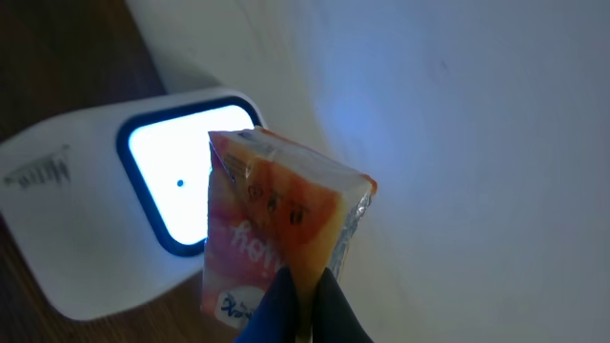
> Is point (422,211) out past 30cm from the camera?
No.
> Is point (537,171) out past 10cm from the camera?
Yes.
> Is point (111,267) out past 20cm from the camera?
No.
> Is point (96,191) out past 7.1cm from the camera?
Yes.
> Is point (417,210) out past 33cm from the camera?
No.
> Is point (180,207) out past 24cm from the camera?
No.
